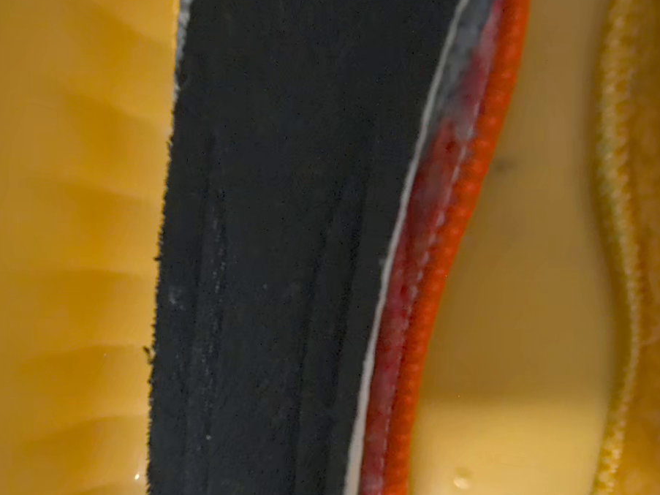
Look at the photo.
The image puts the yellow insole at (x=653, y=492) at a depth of 10.3 centimetres.
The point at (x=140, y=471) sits 15.8 centimetres from the camera.
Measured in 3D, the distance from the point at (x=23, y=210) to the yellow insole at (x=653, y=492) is 16.0 centimetres.
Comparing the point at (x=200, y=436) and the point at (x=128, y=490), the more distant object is the point at (x=128, y=490).
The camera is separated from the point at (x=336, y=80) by 10.8 centimetres.
